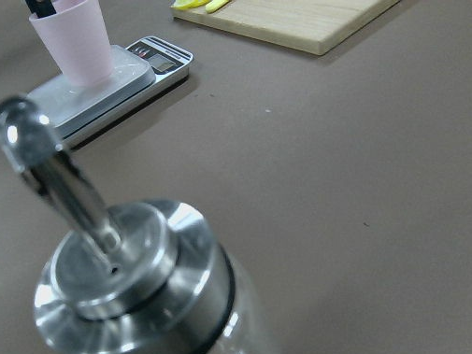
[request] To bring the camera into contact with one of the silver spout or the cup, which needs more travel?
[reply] the cup
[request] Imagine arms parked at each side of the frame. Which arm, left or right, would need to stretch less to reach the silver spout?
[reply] left
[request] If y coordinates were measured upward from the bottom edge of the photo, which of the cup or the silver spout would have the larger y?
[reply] the cup
